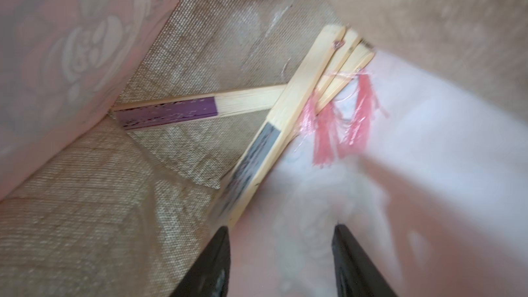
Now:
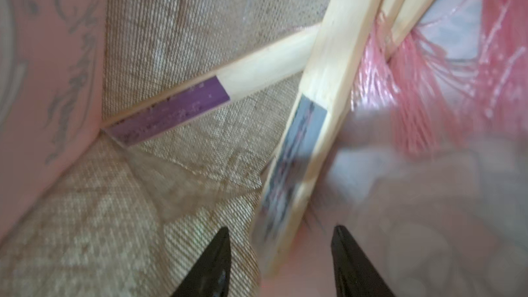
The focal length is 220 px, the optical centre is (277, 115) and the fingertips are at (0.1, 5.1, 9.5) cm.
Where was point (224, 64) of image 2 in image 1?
[221, 91]
